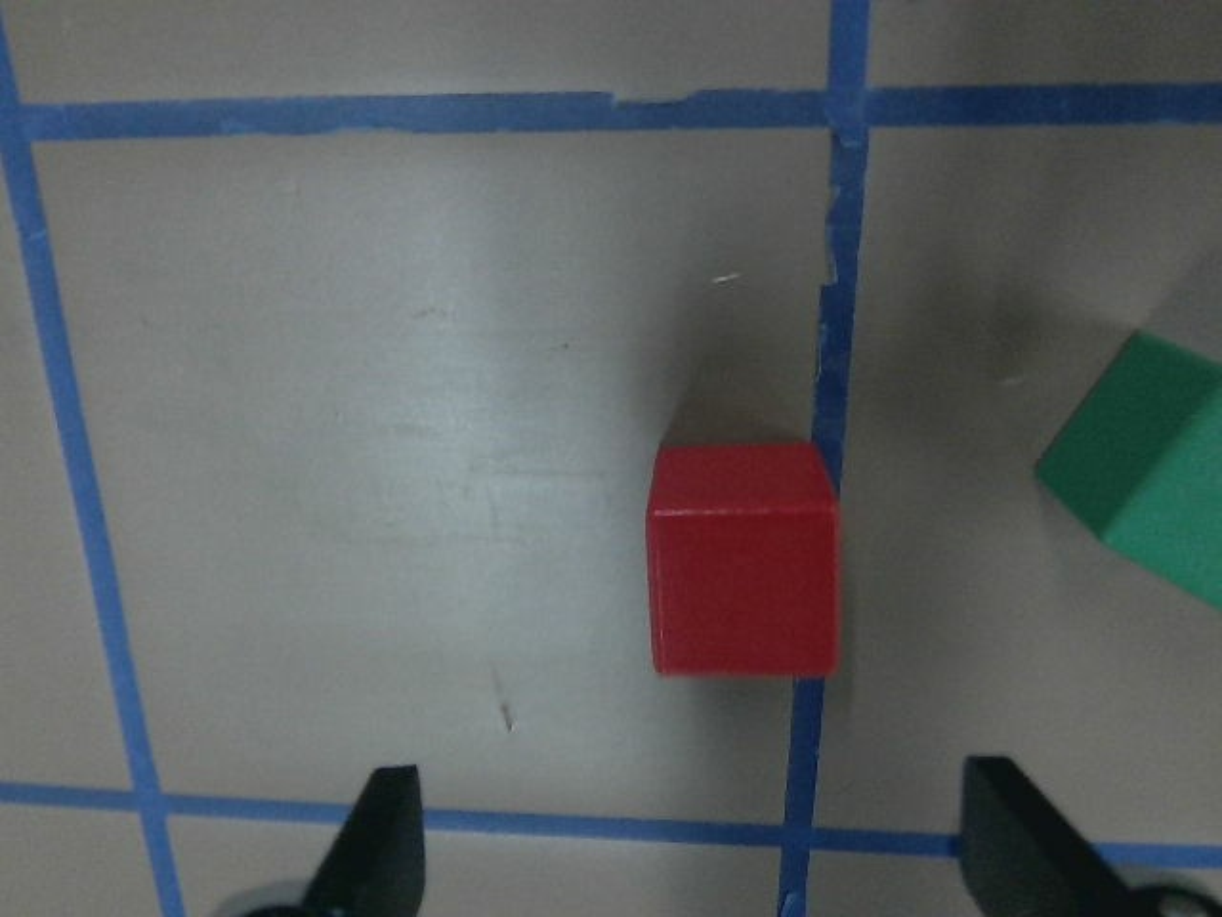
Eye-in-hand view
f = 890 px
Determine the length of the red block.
around 6.6 cm

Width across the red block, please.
around 4.7 cm

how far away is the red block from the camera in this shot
around 22.0 cm

